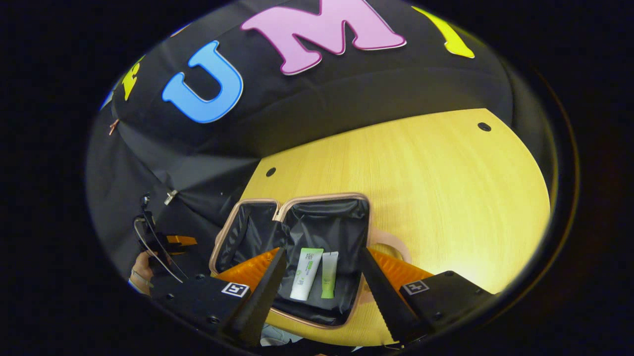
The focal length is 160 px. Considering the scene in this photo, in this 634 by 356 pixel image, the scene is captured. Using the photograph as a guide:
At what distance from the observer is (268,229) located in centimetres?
32.9

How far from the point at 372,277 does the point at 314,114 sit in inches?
20.44

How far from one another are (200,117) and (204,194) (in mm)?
429

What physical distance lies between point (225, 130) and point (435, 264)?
780 millimetres

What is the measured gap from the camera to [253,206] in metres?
0.43

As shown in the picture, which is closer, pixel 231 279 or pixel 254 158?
pixel 231 279

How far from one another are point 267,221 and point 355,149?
1.198 ft

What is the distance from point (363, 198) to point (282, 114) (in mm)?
403

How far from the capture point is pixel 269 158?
74.3cm

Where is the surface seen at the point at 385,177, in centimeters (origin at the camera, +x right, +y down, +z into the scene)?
(17.1, -1.5, 38.0)

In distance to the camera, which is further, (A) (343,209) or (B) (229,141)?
(B) (229,141)

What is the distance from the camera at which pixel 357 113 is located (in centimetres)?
47.4

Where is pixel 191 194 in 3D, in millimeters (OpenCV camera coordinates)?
(-612, 67, 578)

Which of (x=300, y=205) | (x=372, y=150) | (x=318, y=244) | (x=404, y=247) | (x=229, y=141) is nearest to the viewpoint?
(x=404, y=247)

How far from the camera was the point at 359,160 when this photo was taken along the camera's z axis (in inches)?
18.07

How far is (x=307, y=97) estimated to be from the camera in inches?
16.29

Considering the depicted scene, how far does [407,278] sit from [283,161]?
25.77 inches

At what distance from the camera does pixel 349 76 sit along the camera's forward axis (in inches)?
13.22

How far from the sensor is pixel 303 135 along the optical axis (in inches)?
23.04

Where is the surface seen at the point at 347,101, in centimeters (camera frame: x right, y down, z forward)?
(9.2, -28.6, 42.6)

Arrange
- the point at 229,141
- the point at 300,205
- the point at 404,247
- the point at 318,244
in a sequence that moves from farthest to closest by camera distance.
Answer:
the point at 229,141, the point at 300,205, the point at 318,244, the point at 404,247

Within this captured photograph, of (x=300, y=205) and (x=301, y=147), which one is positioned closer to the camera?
(x=300, y=205)

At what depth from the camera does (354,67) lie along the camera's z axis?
1.007 ft
